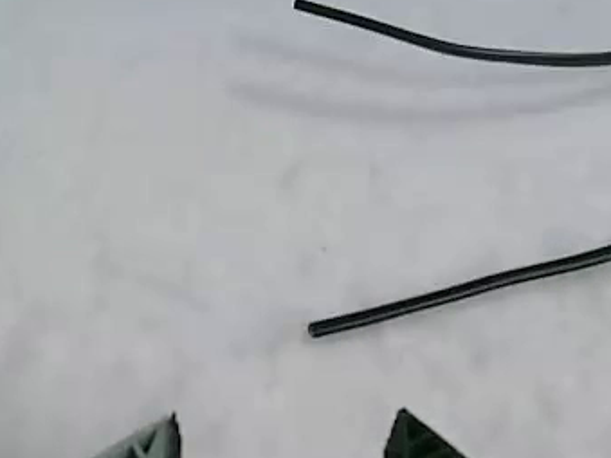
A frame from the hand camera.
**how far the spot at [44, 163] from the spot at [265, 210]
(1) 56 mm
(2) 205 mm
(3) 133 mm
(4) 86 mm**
(1) 56 mm

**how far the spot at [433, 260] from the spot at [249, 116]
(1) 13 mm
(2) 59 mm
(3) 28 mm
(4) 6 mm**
(2) 59 mm

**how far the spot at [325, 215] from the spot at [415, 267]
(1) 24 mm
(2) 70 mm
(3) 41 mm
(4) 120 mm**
(1) 24 mm

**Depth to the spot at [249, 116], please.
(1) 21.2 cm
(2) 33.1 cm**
(1) 21.2 cm

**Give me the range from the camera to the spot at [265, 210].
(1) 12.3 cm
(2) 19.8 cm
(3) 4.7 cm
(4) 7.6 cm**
(2) 19.8 cm

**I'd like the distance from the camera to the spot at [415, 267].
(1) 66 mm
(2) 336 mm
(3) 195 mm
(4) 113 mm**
(3) 195 mm

